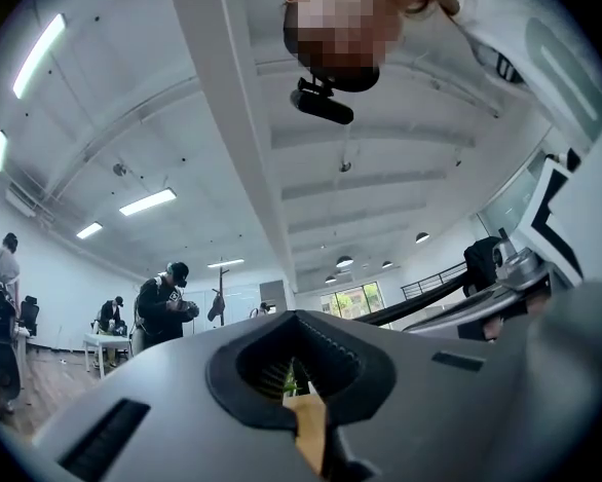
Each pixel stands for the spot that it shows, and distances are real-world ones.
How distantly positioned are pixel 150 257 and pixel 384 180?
25.790 ft

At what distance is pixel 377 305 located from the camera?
6.182 metres

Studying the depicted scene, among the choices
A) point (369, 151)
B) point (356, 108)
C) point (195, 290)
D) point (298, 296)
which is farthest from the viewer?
point (298, 296)

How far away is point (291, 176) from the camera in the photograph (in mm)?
2957

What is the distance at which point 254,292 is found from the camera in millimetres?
4946

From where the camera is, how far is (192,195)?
2.740 meters

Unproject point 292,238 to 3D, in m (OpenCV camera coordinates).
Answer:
(-0.277, -0.065, 4.899)

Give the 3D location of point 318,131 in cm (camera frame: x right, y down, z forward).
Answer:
(30.8, -180.1, 221.3)

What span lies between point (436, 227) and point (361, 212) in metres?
4.277

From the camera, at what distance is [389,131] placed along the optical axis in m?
2.352

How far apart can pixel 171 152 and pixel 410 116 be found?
4253 mm

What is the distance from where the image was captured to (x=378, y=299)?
6.300 meters

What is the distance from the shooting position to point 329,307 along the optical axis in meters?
6.404

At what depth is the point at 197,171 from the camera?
2.302 metres

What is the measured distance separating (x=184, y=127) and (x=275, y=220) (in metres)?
1.982

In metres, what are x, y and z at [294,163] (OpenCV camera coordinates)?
(-0.118, -1.448, 2.718)

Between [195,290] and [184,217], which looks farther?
[195,290]

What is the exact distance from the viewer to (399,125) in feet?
7.399

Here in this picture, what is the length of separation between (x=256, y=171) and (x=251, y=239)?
3.915 meters

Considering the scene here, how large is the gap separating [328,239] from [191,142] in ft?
15.265

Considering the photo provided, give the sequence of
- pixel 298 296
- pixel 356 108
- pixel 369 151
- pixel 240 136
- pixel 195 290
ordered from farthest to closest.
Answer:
pixel 298 296 → pixel 195 290 → pixel 369 151 → pixel 356 108 → pixel 240 136

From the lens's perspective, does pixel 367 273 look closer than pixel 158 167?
No

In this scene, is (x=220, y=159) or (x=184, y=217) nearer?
(x=220, y=159)
